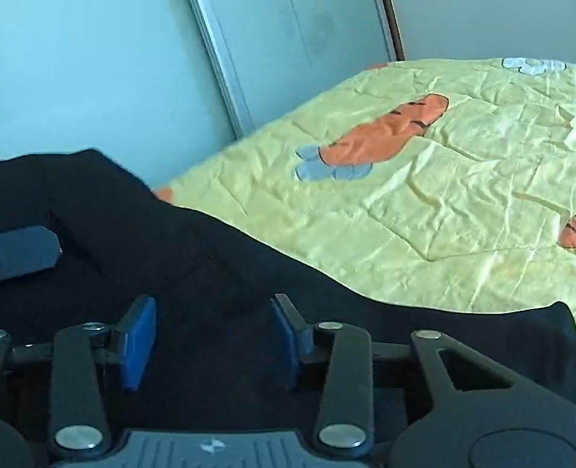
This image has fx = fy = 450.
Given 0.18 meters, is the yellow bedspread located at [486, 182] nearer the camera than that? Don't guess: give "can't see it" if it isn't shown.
no

